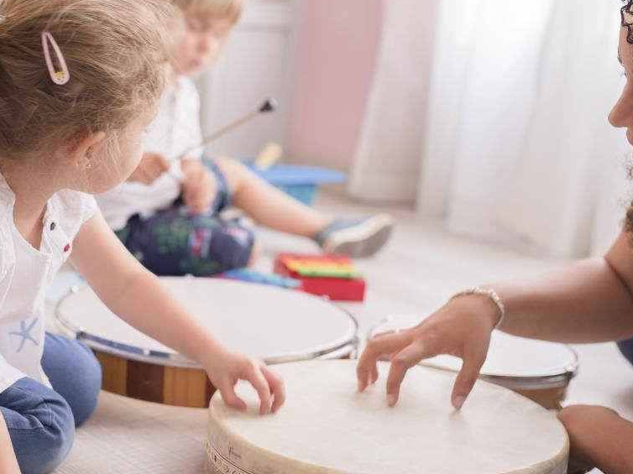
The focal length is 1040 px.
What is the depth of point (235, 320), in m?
1.218
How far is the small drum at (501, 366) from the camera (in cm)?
121.6
